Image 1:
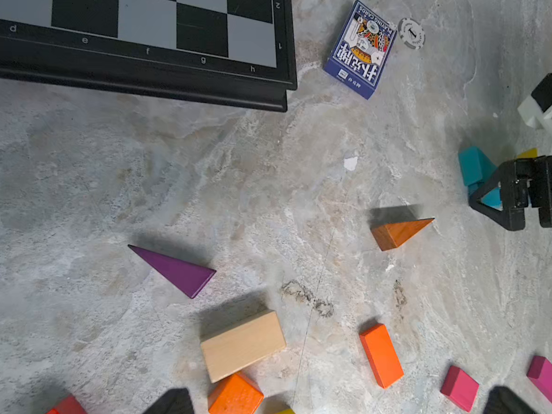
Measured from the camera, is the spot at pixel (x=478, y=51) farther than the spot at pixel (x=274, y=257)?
Yes
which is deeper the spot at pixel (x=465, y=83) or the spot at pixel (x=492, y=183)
The spot at pixel (x=465, y=83)
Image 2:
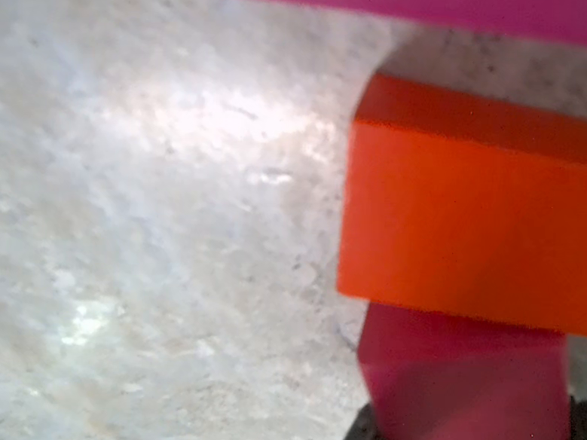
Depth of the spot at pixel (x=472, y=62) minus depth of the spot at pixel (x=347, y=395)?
Roughly -4.1 cm
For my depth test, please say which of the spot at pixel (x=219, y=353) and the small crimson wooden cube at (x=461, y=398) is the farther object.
The spot at pixel (x=219, y=353)
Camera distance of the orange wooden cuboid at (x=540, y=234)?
Roughly 5.8 cm
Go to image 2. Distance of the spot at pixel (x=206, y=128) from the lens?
Roughly 7.7 cm
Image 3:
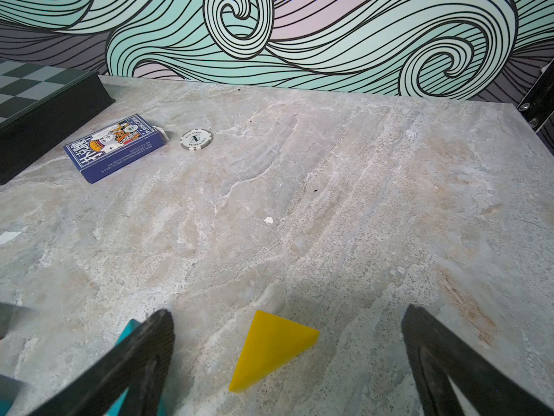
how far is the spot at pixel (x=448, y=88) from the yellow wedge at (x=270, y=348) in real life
Roughly 44.8 cm
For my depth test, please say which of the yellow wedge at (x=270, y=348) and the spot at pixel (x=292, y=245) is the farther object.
The spot at pixel (x=292, y=245)
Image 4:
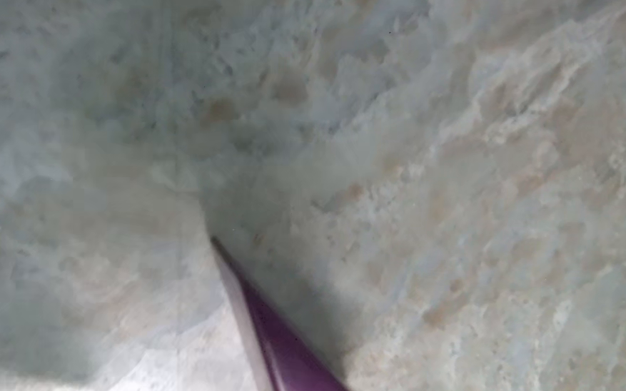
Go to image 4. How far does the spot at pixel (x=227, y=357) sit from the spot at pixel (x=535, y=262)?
Roughly 10.2 cm
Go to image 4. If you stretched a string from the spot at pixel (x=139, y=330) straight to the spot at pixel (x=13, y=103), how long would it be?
Roughly 5.4 cm
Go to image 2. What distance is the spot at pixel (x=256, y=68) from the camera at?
Roughly 7.0 cm
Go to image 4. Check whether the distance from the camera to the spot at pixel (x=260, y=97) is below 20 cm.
Yes
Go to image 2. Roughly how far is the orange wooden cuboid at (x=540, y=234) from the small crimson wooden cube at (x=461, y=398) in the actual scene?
Roughly 3.0 cm
